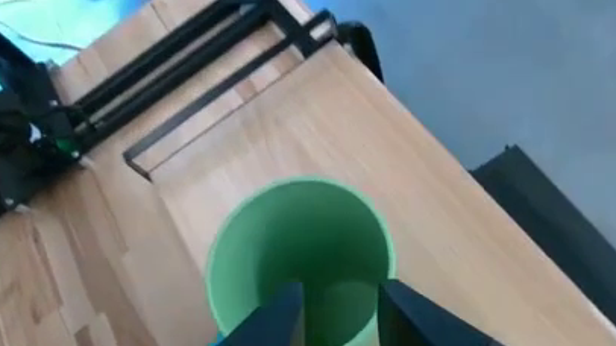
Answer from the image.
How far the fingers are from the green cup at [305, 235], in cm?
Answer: The distance from the fingertips to the green cup at [305, 235] is 15.9 centimetres.
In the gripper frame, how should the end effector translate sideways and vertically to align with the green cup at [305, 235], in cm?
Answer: The alignment correction needed for the green cup at [305, 235] in the tool frame is 0.7 centimetres left and 4.9 centimetres down.
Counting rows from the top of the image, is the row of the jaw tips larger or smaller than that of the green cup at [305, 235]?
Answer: The row number is larger for the jaw tips.
